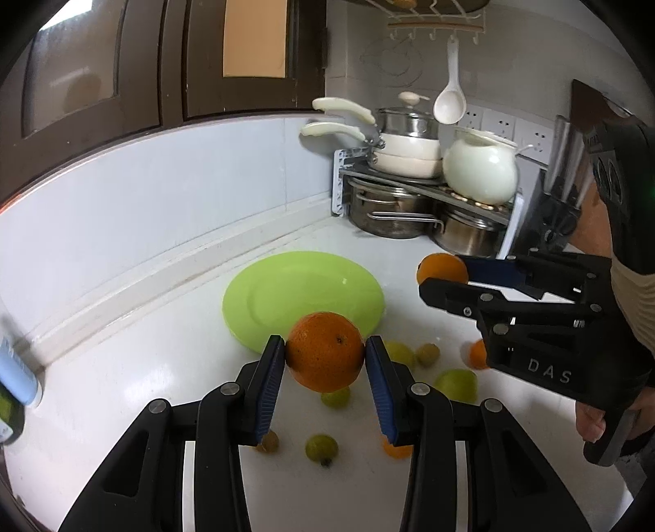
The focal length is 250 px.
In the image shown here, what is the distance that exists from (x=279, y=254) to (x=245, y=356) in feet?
0.655

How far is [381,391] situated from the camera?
0.279 feet

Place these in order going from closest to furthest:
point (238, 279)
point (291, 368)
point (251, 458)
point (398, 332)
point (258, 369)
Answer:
point (258, 369) < point (291, 368) < point (251, 458) < point (398, 332) < point (238, 279)

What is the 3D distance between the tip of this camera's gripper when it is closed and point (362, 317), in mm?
197

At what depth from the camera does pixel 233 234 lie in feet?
1.440

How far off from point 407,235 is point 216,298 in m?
0.405

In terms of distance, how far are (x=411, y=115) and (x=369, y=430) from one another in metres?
0.533

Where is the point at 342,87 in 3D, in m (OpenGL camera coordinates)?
(0.043, 0.465, -0.484)

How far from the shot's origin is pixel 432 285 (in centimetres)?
14.0

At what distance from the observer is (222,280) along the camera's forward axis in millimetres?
399

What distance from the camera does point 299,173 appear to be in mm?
507

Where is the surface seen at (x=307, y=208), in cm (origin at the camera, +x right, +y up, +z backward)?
(-3.8, 15.5, -55.3)

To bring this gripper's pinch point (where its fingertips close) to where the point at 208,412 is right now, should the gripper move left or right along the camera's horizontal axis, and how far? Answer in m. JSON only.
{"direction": "left", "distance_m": 0.035}

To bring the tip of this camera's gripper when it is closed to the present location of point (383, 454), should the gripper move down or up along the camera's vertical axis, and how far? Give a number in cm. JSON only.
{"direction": "down", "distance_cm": 13.1}

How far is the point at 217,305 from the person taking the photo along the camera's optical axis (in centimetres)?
35.1

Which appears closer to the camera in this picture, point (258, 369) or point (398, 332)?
point (258, 369)

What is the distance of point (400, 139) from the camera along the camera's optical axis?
432mm

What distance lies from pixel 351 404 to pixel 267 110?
54.9cm

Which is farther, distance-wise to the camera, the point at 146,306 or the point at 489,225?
the point at 489,225

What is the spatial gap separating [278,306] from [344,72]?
21.95 inches

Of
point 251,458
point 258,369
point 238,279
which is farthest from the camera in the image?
point 238,279

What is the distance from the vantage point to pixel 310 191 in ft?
1.825

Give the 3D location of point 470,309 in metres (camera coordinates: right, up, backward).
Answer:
(0.077, -0.017, -0.115)

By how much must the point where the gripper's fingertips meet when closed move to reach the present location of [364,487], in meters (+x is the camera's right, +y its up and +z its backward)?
(0.036, -0.149, -0.030)

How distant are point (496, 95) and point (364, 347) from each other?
648 mm

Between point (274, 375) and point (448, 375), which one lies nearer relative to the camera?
point (274, 375)

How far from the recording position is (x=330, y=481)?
0.545ft
